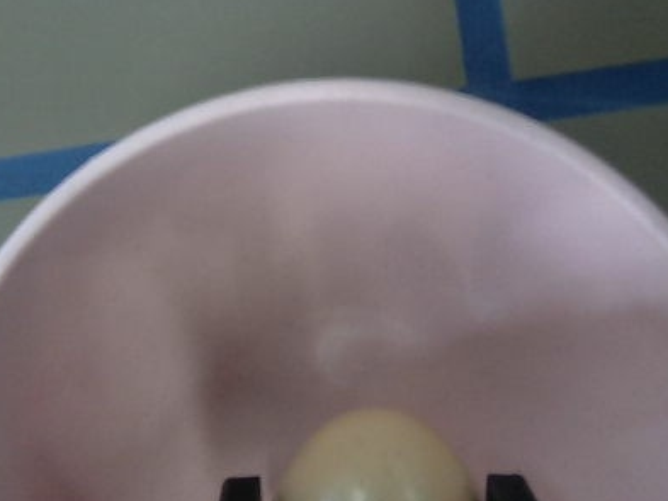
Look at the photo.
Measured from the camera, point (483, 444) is 6.7 inches away.
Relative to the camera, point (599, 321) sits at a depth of 5.9 inches.
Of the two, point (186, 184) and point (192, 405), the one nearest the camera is point (186, 184).
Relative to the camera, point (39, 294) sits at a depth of 5.4 inches.
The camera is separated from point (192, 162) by 5.4 inches.
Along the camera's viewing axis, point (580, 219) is 5.4 inches out.
